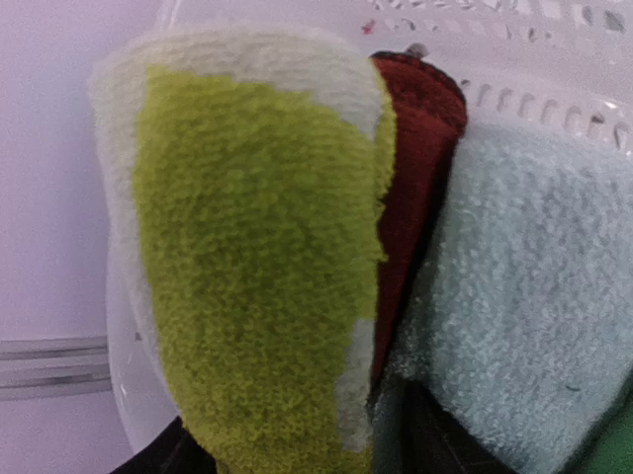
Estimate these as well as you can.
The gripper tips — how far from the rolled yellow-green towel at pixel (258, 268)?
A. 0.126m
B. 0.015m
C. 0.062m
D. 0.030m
C
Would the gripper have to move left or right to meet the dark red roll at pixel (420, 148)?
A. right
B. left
A
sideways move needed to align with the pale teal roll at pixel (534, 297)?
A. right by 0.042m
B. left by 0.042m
A
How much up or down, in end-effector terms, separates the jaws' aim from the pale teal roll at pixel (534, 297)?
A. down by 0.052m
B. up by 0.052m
B
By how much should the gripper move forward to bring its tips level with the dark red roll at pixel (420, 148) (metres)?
0.020m.
